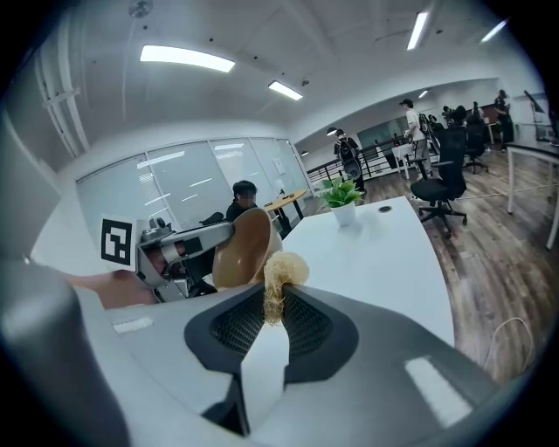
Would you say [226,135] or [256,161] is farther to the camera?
[256,161]

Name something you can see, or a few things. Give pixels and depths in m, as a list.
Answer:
- scrubber [284, 268]: 0.106 m

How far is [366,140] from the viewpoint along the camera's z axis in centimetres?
326.9

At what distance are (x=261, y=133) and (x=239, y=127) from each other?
0.68 m

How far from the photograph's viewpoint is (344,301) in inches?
2.63

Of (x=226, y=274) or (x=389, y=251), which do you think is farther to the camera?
(x=389, y=251)

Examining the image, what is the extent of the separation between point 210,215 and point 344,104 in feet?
13.79

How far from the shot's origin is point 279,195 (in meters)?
2.47

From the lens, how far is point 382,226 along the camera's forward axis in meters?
0.39

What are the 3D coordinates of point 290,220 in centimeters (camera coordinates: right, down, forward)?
(29.3, 1.5, 325.8)

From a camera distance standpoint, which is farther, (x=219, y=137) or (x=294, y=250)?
(x=219, y=137)

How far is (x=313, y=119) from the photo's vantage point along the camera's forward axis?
11.007 ft

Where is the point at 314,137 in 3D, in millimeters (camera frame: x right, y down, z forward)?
(1228, -2856, 4084)

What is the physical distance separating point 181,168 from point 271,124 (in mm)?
3085

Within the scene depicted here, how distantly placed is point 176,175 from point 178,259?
2.06 meters

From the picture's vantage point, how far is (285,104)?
3.08 metres

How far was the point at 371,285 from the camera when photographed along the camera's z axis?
0.24 m

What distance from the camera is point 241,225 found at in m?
0.20
